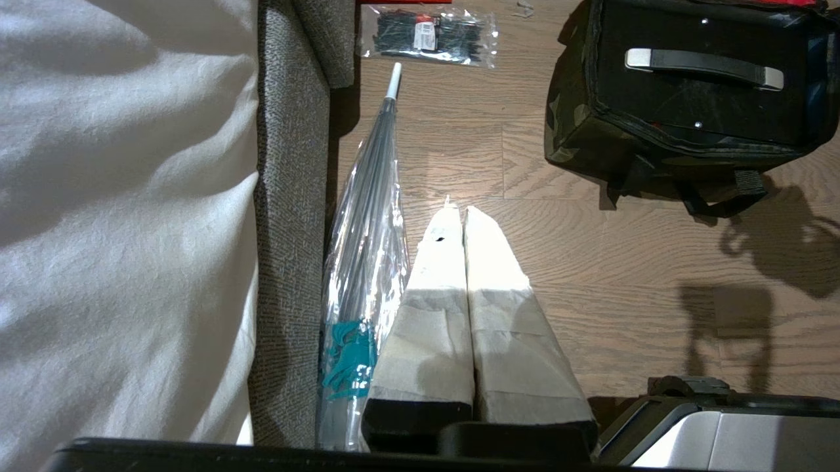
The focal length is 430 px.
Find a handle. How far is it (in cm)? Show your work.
Pixel: (646, 59)
Edge pixels: (625, 54), (783, 79)
Span in pixels = √((783 - 625)² + (79 - 54)²) = 160 px
True span ≈ 19.7 cm
Distance = focal length × true span / span in pixels = 430 × 19.7 / 160 = 52.9 cm
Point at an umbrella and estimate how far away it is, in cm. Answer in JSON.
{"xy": [365, 267], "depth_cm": 57.6}
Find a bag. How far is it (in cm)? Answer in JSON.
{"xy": [692, 92], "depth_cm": 53.2}
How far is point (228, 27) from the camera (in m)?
0.288
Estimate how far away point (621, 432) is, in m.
0.413
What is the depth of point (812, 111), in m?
0.523
